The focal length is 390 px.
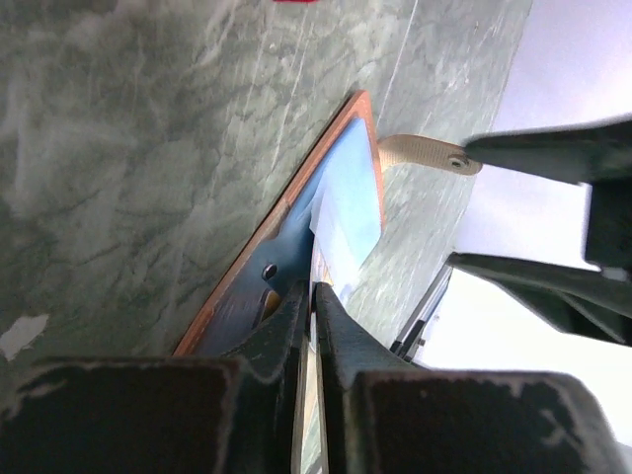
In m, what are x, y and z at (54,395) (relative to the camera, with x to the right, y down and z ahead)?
(-0.022, 0.013, 0.032)

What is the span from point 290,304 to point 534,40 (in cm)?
57.2

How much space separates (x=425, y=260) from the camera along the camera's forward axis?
438 millimetres

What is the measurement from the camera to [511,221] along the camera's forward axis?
2.053ft

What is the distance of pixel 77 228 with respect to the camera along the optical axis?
75 mm

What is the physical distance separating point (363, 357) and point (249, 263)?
6.1cm

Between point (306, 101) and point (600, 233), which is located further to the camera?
point (600, 233)

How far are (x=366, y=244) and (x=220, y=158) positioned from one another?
13.6 cm

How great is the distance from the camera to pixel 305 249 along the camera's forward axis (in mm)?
157

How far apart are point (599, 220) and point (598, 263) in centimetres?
1.9

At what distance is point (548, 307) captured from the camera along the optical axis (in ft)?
0.547

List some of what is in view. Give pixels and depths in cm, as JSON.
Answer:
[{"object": "card holder", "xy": [292, 197], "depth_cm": 13.8}, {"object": "thin card", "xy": [346, 217], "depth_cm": 18.6}]

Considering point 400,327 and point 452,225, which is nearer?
point 400,327

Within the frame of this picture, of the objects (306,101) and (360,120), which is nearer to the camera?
(306,101)

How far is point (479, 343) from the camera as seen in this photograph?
0.750m

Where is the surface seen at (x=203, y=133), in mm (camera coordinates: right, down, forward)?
(-27, -26, 94)

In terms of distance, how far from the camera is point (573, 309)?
0.552 feet

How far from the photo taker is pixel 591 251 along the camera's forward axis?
6.98 inches
